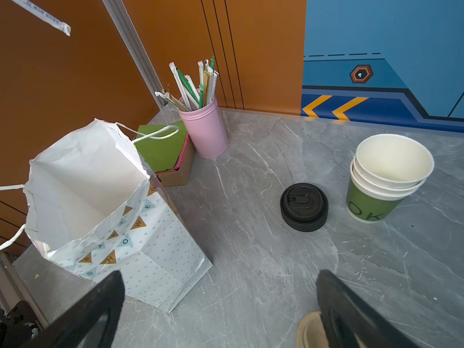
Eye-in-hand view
1. If you rotated the image a half turn, which side of the pink cup would the black lid be on, left or right?
left
2. In a mirror-image copy of the picture, is the black lid farther right than the pink cup?
no
3. If this photo were turned upside down, which would then appear higher in it: the black lid or the pink cup?
the black lid
